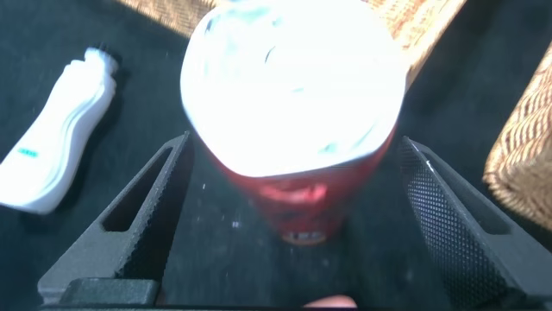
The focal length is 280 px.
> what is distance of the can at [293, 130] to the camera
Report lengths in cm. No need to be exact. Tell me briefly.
Roughly 7 cm.
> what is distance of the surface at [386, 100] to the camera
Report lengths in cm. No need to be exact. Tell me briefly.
Roughly 7 cm.
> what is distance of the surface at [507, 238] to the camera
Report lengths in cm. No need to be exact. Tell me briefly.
Roughly 7 cm.
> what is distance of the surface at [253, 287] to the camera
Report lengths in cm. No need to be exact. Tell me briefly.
Roughly 18 cm.
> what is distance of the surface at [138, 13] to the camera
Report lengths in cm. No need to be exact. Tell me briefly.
Roughly 30 cm.
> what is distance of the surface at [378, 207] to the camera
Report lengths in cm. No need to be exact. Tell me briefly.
Roughly 19 cm.
